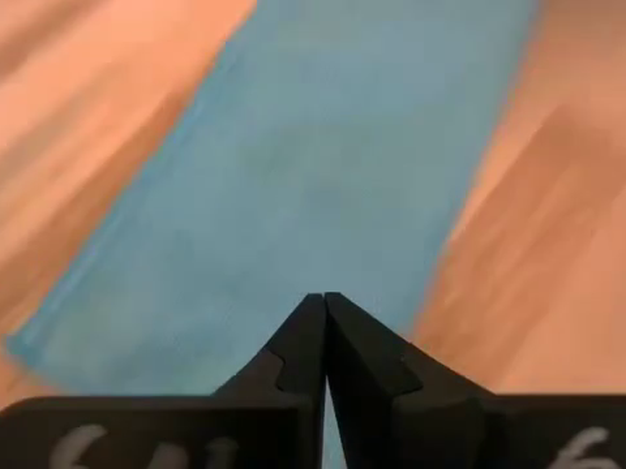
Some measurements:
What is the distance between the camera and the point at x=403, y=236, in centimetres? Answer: 19.4 centimetres.
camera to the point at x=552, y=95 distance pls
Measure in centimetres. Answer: 22.4 centimetres.
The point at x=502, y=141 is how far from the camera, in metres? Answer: 0.213 metres.
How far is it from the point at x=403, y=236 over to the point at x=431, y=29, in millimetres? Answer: 130 millimetres.
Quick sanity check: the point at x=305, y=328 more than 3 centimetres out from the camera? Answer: Yes.
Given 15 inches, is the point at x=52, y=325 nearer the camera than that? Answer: Yes.
